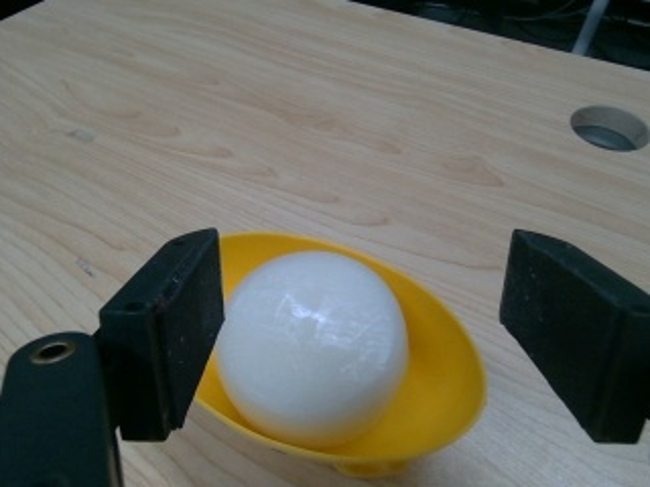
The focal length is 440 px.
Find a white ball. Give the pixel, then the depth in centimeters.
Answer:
[311, 345], 13.8 centimeters

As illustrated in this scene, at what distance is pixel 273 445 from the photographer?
130 mm

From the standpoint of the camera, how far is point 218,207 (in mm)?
267

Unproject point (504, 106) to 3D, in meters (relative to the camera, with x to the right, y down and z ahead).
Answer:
(0.129, -0.099, 0.316)

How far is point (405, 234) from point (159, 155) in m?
0.18

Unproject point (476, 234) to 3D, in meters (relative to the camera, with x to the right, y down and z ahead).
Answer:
(0.084, -0.005, 0.245)

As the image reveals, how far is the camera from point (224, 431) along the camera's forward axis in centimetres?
18.6

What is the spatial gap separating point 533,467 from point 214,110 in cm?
29.5

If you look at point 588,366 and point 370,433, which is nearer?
point 588,366

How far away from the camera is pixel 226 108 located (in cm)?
33.1

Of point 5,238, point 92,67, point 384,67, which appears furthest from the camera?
point 92,67

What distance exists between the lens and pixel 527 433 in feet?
0.59

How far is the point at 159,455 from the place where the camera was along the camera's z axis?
0.18 m

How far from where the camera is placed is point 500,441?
0.18 metres

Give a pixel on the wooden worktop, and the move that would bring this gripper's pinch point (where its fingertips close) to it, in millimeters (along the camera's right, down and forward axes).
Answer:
(303, 132), offset (-24, -84, 196)

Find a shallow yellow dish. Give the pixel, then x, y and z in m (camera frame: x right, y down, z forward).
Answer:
[449, 378], at (0.043, 0.046, 0.150)

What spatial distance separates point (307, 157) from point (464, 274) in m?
0.13

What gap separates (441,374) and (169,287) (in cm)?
11.0

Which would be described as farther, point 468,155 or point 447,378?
point 468,155

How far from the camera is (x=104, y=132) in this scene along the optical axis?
0.32m
